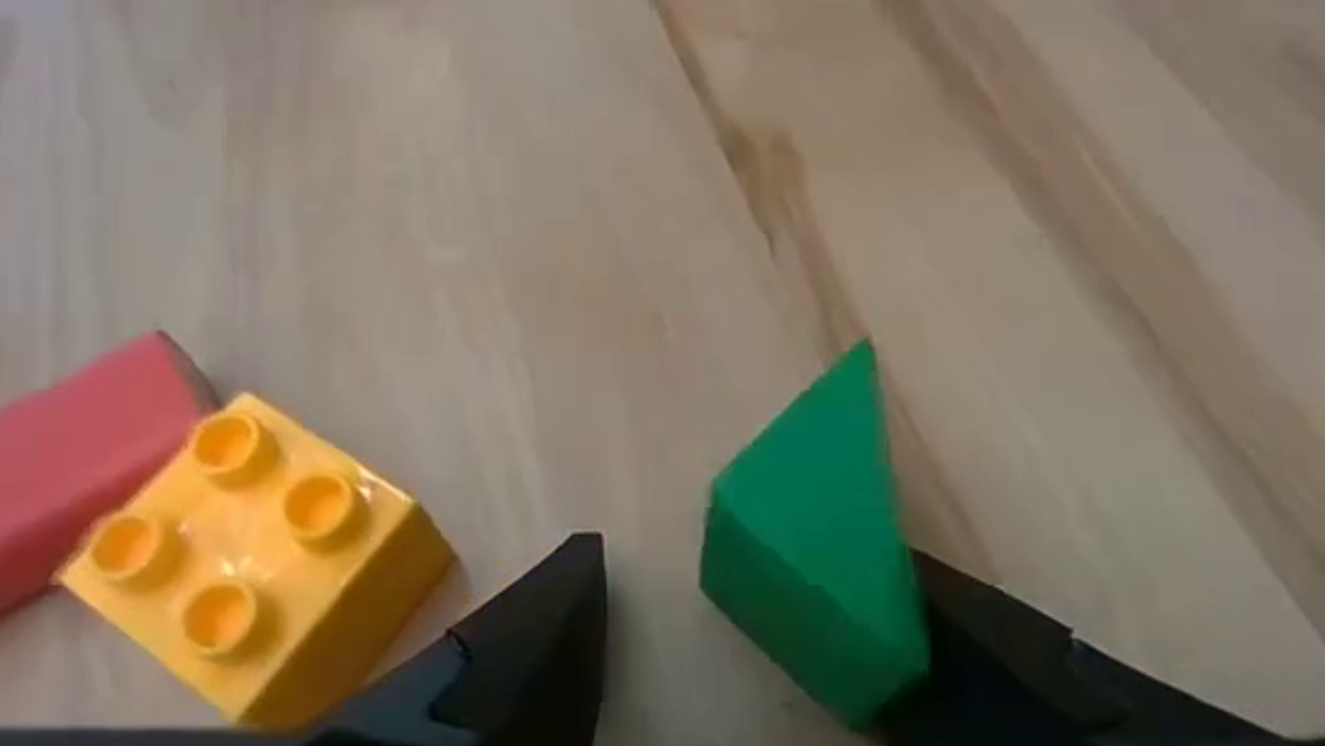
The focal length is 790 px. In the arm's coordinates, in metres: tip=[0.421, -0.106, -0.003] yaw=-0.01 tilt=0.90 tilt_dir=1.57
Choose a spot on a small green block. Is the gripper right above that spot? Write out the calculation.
Small green block: pixel (817, 542)
Spot straight below the gripper: (732, 584)
Gap right in the image ≈ 0.008 m
Gap up in the image ≈ -0.004 m
Image right, in the arm's axes = (cos(yaw), sin(yaw)) = (cos(-0.01), sin(-0.01)) = (1.000, -0.010)
Image up, in the arm's axes = (-sin(yaw), cos(yaw)) = (0.010, 1.000)
Move = gap right · image right + gap up · image up = 0.008 · (1.000, -0.010) + (-0.004) · (0.010, 1.000) = (0.008, -0.004) m
Target = tip + move = (0.421, -0.106) + (0.008, -0.004) = (0.429, -0.110) m
Length of the move = √(0.008² + (-0.004)²) = 0.009 m
Lined up (within 0.02 m)? 0.009 < 0.02, so yes
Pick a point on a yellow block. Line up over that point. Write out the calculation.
Yellow block: pixel (259, 559)
Spot straight below the gripper: (732, 584)
Gap right in the image ≈ -0.058 m
Gap up in the image ≈ -0.003 m
Image right, in the arm's axes = (cos(yaw), sin(yaw)) = (cos(-0.01), sin(-0.01)) = (1.000, -0.010)
Image up, in the arm's axes = (-sin(yaw), cos(yaw)) = (0.010, 1.000)
Move = gap right · image right + gap up · image up = -0.058 · (1.000, -0.010) + (-0.003) · (0.010, 1.000) = (-0.058, -0.002) m
Target = tip + move = (0.421, -0.106) + (-0.058, -0.002) = (0.363, -0.108) m
Length of the move = √((-0.058)² + (-0.002)²) = 0.058 m
Lined up already (within 0.02 m)? 0.058 ≥ 0.02, so no
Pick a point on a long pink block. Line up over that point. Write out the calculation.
Long pink block: pixel (8, 503)
Spot straight below the gripper: (732, 584)
Gap right in the image ≈ -0.097 m
Gap up in the image ≈ 0.007 m
Image right, in the arm's axes = (cos(yaw), sin(yaw)) = (cos(-0.01), sin(-0.01)) = (1.000, -0.010)
Image up, in the arm's axes = (-sin(yaw), cos(yaw)) = (0.010, 1.000)
Move = gap right · image right + gap up · image up = -0.097 · (1.000, -0.010) + 0.007 · (0.010, 1.000) = (-0.097, 0.008) m
Target = tip + move = (0.421, -0.106) + (-0.097, 0.008) = (0.324, -0.098) m
Length of the move = √((-0.097)² + 0.008²) = 0.097 m
Lined up already (within 0.02 m)? 0.097 ≥ 0.02, so no
